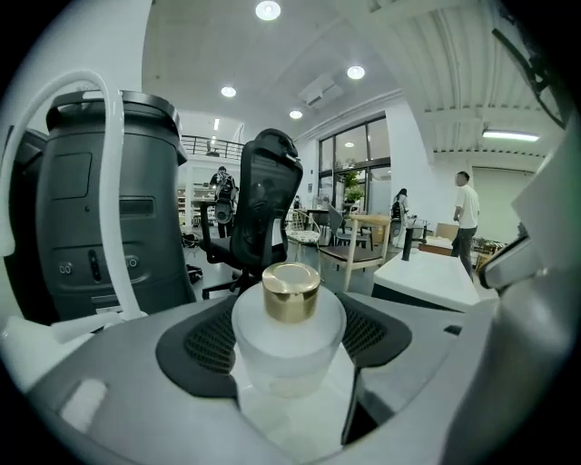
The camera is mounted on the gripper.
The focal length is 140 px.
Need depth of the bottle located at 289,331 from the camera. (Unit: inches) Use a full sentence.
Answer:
Along the camera's viewing axis, the bottle located at 289,331 is 2.4 in out.
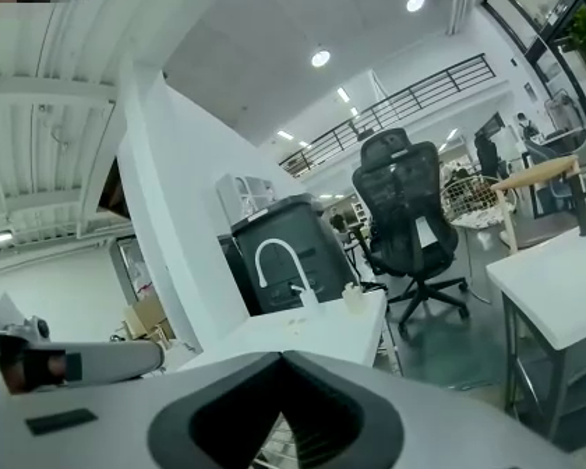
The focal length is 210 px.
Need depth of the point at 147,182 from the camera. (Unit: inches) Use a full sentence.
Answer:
Along the camera's viewing axis, the point at 147,182 is 39.3 in out.
